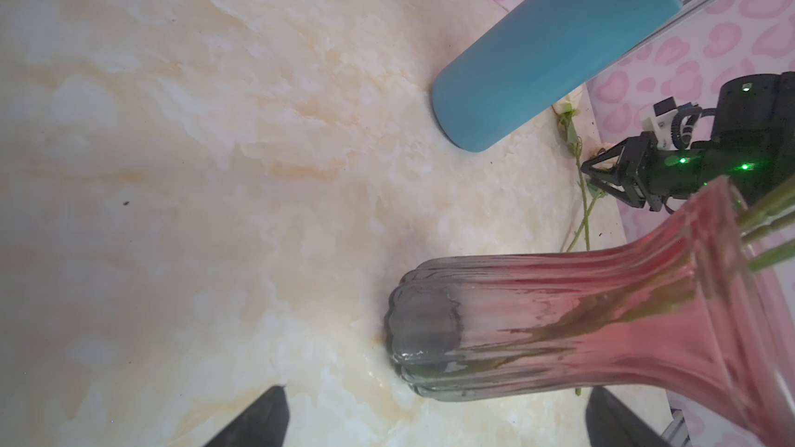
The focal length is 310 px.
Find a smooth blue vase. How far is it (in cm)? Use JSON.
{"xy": [608, 1], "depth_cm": 22.5}
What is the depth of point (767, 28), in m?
0.554
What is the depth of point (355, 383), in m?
0.224
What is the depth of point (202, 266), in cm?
18.5
